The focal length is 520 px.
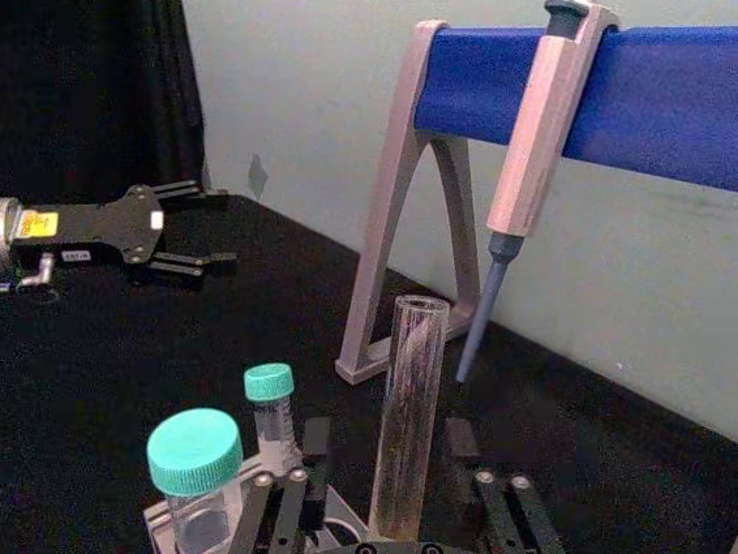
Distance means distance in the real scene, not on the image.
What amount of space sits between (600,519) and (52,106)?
96.0cm

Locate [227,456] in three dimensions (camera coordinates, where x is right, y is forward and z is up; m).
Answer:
(-0.052, 0.188, -0.066)

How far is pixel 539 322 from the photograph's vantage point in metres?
0.480

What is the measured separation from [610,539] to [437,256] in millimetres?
328

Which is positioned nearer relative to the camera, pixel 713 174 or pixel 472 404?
pixel 713 174

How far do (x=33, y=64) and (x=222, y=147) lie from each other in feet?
1.033

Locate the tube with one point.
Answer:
(406, 404)

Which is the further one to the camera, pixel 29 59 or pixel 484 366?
pixel 29 59

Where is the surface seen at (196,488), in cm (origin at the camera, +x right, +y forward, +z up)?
(-6.2, 18.3, -7.6)

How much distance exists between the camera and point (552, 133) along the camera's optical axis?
0.861 feet

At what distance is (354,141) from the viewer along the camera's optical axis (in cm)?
62.4

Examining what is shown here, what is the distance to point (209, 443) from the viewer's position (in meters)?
0.190

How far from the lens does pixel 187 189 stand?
0.418 meters

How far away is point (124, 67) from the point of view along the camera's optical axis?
0.896 metres

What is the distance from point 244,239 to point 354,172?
0.614 ft

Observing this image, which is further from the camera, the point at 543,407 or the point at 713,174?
the point at 543,407

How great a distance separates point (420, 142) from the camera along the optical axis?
14.84 inches

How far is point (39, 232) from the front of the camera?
353 mm
